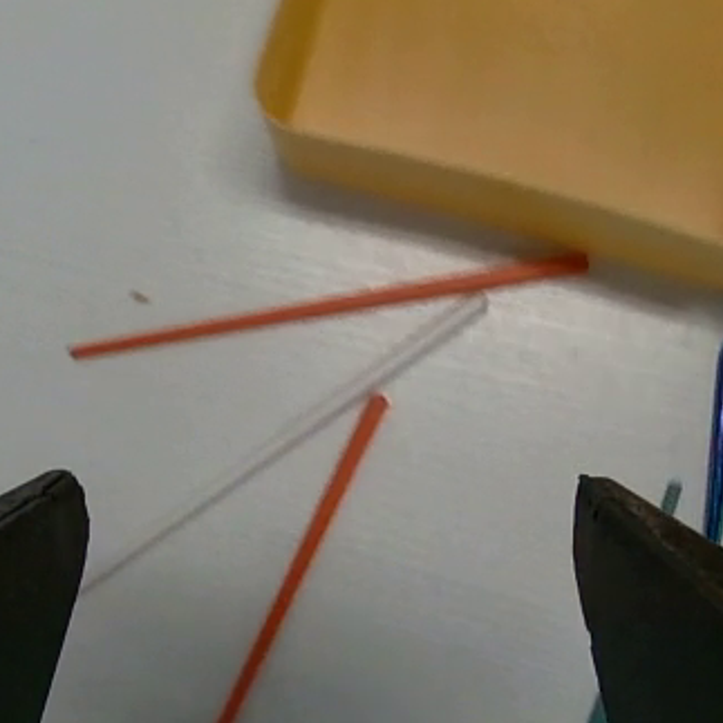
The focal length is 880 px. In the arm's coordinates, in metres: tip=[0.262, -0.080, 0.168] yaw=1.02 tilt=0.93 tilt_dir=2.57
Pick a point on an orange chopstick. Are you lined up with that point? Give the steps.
Orange chopstick: at (377, 408)
Going straight down, the gripper lands at: (333, 465)
Gap right in the picture ≈ 0.015 m
Gap up in the picture ≈ 0.021 m
Picture right, in the arm's axes = (cos(yaw), sin(yaw)) = (cos(1.02), sin(1.02)) = (0.523, 0.852)
Picture up, in the arm's axes = (-sin(yaw), cos(yaw)) = (-0.852, 0.523)
Move = gap right × picture right + gap up × picture up = 0.015 × (0.523, 0.852) + 0.021 × (-0.852, 0.523) = (-0.010, 0.024) m
Target = tip + move = (0.262, -0.080) + (-0.010, 0.024) = (0.252, -0.056) m
Distance to move = √((-0.010)² + 0.024²) = 0.026 m
Lined up (within 0.02 m)? 0.026 ≥ 0.02, so no
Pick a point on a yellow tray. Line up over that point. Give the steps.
Yellow tray: at (605, 52)
Going straight down, the gripper lands at: (333, 465)
Gap right in the picture ≈ 0.098 m
Gap up in the picture ≈ 0.150 m
Picture right, in the arm's axes = (cos(yaw), sin(yaw)) = (cos(1.02), sin(1.02)) = (0.523, 0.852)
Picture up, in the arm's axes = (-sin(yaw), cos(yaw)) = (-0.852, 0.523)
Move = gap right × picture right + gap up × picture up = 0.098 × (0.523, 0.852) + 0.150 × (-0.852, 0.523) = (-0.077, 0.162) m
Target = tip + move = (0.262, -0.080) + (-0.077, 0.162) = (0.185, 0.082) m
Distance to move = √((-0.077)² + 0.162²) = 0.179 m
Already lined up (within 0.02 m)? 0.179 ≥ 0.02, so no
